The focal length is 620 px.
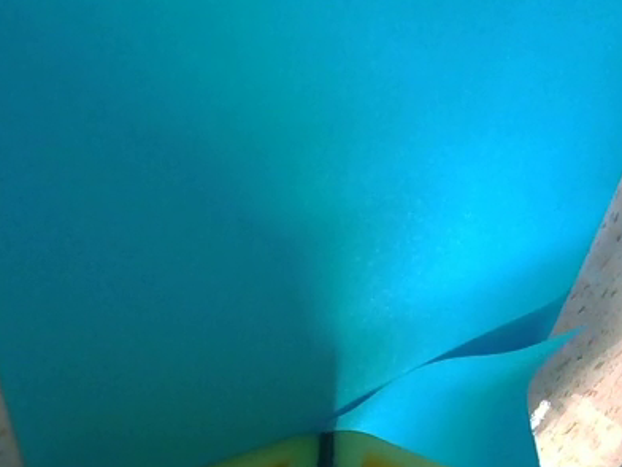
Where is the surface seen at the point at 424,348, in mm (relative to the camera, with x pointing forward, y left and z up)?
(99, -18, -19)

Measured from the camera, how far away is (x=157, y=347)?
0.205 feet

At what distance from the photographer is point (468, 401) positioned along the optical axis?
0.393 ft

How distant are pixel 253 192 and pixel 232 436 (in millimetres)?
34

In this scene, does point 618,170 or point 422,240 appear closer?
point 422,240

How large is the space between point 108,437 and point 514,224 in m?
0.07

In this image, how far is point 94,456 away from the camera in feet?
0.21

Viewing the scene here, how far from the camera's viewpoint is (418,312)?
0.09m

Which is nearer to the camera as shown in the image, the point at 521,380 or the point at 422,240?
the point at 422,240

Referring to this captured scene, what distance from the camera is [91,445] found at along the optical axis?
0.06 metres

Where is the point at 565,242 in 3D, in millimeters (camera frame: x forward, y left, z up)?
(115, -47, -2)

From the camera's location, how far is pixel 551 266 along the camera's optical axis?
0.379 ft

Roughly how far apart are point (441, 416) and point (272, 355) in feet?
0.18

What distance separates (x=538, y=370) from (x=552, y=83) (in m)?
0.08

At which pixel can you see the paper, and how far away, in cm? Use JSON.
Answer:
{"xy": [281, 142], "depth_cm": 6.0}

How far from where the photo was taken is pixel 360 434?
86 mm

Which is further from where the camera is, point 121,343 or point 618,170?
point 618,170

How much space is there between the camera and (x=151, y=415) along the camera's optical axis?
0.07m
